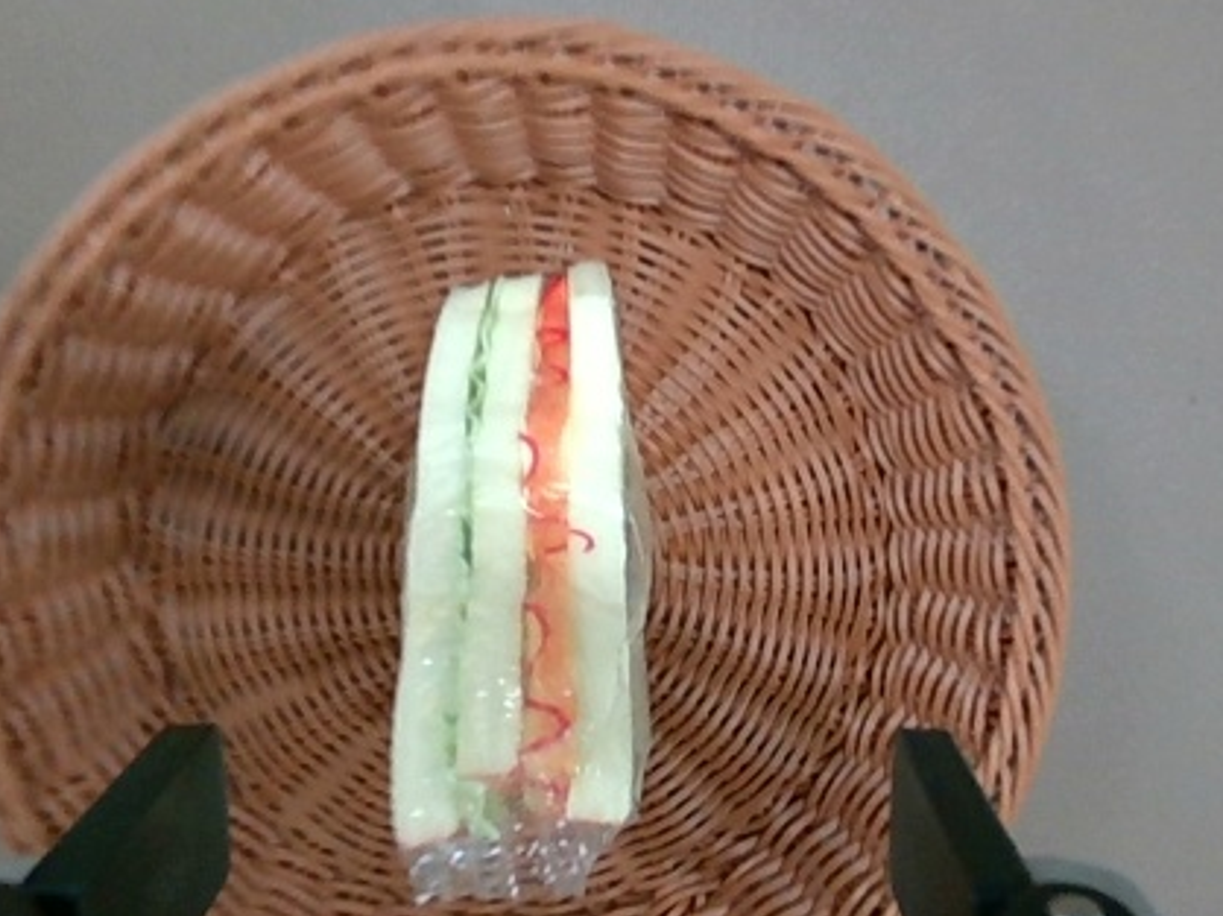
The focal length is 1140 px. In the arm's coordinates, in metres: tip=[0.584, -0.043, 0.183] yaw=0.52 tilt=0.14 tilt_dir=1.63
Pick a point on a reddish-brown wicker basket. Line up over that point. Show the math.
Reddish-brown wicker basket: pixel (150, 516)
Spot straight below the gripper: (570, 620)
Error right in the image: about -0.122 m
Error up in the image: about 0.009 m
Image right, in the arm's axes = (cos(yaw), sin(yaw)) = (cos(0.52), sin(0.52)) = (0.868, 0.497)
Image up, in the arm's axes = (-sin(yaw), cos(yaw)) = (-0.497, 0.868)
Move = error right * image right + error up * image up = -0.122 * (0.868, 0.497) + 0.009 * (-0.497, 0.868) = (-0.110, -0.053) m
Target = tip + move = (0.584, -0.043) + (-0.110, -0.053) = (0.474, -0.096) m
Distance to move = sqrt((-0.110)^2 + (-0.053)^2) = 0.122 m
Lined up before the move (within 0.02 m)? 0.122 >= 0.02, so no
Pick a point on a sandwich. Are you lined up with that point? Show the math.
Sandwich: pixel (519, 572)
Spot straight below the gripper: (570, 620)
Error right in the image: about -0.011 m
Error up in the image: about 0.010 m
Image right, in the arm's axes = (cos(yaw), sin(yaw)) = (cos(0.52), sin(0.52)) = (0.868, 0.497)
Image up, in the arm's axes = (-sin(yaw), cos(yaw)) = (-0.497, 0.868)
Move = error right * image right + error up * image up = -0.011 * (0.868, 0.497) + 0.010 * (-0.497, 0.868) = (-0.015, 0.003) m
Target = tip + move = (0.584, -0.043) + (-0.015, 0.003) = (0.569, -0.040) m
Distance to move = sqrt((-0.015)^2 + 0.003^2) = 0.015 m
Lined up (within 0.02 m)? 0.015 < 0.02, so yes
